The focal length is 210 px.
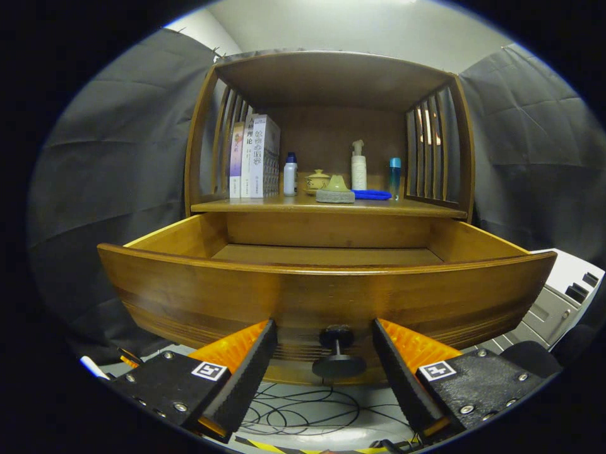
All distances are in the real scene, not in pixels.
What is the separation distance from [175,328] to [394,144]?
75.7cm

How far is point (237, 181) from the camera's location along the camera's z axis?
19.82 inches

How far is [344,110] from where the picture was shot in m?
0.581

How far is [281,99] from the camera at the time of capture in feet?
1.734

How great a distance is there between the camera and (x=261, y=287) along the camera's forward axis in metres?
0.134

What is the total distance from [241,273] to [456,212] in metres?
0.377

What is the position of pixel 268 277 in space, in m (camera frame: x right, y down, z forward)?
(-0.023, 0.038, 0.132)

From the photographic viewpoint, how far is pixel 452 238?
32.4 centimetres

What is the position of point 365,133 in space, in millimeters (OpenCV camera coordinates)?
(196, -358, 596)

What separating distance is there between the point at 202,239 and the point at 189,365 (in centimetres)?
32.8

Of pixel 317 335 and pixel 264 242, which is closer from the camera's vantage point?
pixel 317 335

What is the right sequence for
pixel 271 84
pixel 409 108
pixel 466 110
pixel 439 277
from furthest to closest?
pixel 409 108, pixel 271 84, pixel 466 110, pixel 439 277

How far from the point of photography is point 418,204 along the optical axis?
40.9 centimetres

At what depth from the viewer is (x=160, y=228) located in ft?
2.453

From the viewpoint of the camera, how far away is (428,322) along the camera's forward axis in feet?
0.418

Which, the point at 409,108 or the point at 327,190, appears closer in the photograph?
the point at 327,190

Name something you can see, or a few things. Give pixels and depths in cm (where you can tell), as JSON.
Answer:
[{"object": "cabinet", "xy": [331, 82], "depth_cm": 40.5}, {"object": "small yellowish lidded pot", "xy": [317, 181], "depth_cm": 53.2}, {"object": "countertop", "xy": [420, 208], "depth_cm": 33.5}, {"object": "slim blue tube", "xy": [395, 176], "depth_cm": 53.8}, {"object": "dark round knob", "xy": [336, 353]}, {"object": "blue cap", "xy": [291, 157], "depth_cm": 53.0}]

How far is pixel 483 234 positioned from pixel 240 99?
66.9 centimetres
